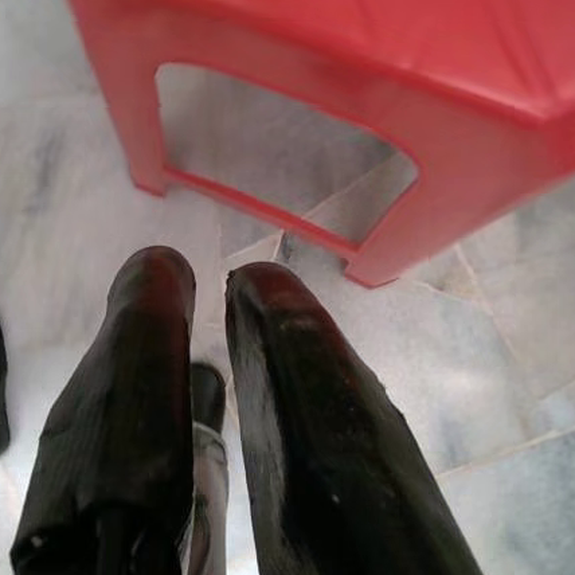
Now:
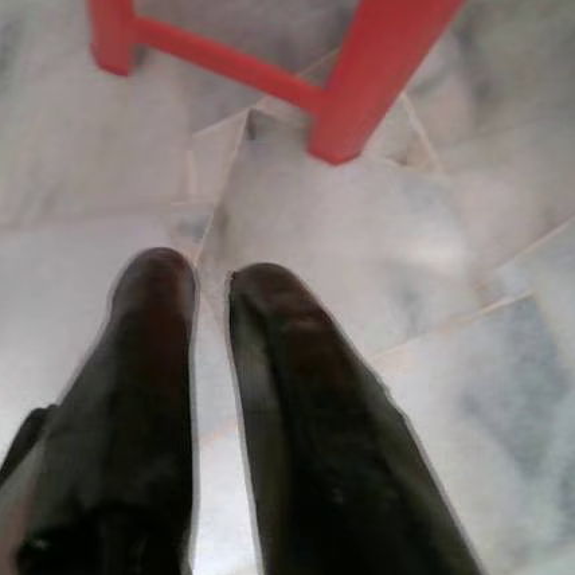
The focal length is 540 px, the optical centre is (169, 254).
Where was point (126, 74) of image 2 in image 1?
[161, 194]
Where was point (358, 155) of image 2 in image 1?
[394, 279]
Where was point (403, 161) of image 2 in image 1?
[442, 287]
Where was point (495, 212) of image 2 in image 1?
[540, 341]
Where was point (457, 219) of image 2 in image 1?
[499, 347]
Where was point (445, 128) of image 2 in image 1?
[487, 252]
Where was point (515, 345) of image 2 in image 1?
[562, 482]
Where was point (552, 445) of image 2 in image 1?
out of view
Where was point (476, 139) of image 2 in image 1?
[520, 263]
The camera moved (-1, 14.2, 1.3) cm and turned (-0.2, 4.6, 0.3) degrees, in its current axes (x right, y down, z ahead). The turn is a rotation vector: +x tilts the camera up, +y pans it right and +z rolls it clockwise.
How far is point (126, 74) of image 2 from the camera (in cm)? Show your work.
Match in image 1: (161, 194)
Lens distortion: small
With the camera's turn undone = (161, 194) rotated by (0.2, -4.6, -0.3) degrees = (117, 192)
Shift in y = 192 - 74 = 118 px
Pixels from centre = 192 - 254 = -62 px
Depth = (focal length * move down - pixels from centre * move ahead) / shift = (540 * 14.2 - (-62) * 1.3) / 118 = (7668 - (-80.6)) / 118 = 7748.6 / 118 = 65.7 cm
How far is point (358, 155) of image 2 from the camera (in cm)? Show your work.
Match in image 1: (394, 279)
Lens distortion: small
With the camera's turn undone = (394, 279) rotated by (0.2, -4.6, -0.3) degrees = (345, 275)
Shift in y = 275 - 155 = 120 px
Pixels from centre = 275 - 254 = 21 px
Depth = (focal length * move down - pixels from centre * move ahead) / shift = (540 * 14.2 - 21 * 1.3) / 120 = (7668 - 27.3) / 120 = 7640.7 / 120 = 63.7 cm
